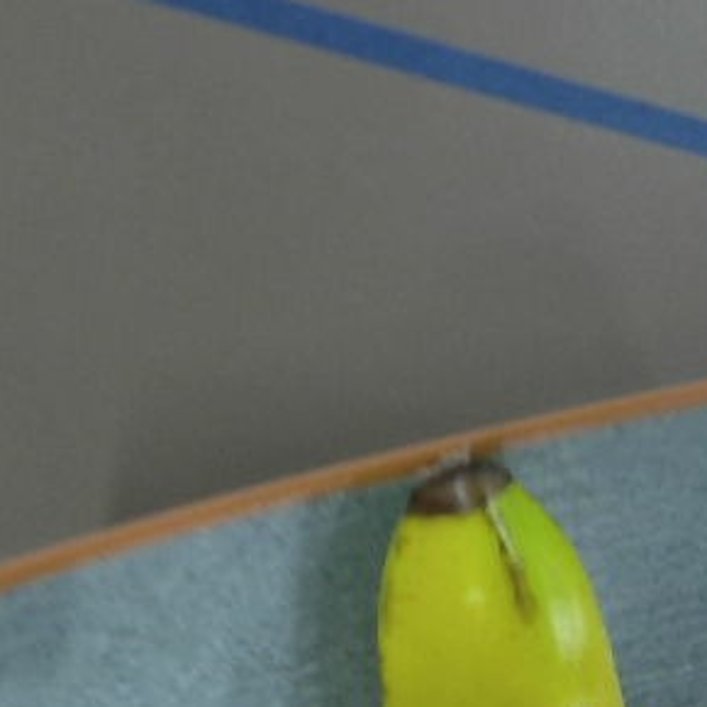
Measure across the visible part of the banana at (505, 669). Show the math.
Physical size ≈ 3.8 cm
Edges: (385, 691), (610, 650)
Apparent size = √((610 − 385)² + (691 − 650)²) = 229 px
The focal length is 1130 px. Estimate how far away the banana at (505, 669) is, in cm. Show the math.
Depth = focal length × physical size ÷ apparent size = 1130 × 3.8 ÷ 229 = 18.8 cm
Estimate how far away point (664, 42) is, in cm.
30.0
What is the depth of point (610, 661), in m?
0.19
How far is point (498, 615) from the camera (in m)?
0.18
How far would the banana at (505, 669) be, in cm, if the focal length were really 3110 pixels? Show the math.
Depth = focal length × physical size ÷ apparent size = 3110 × 3.8 ÷ 229 = 51.6 cm
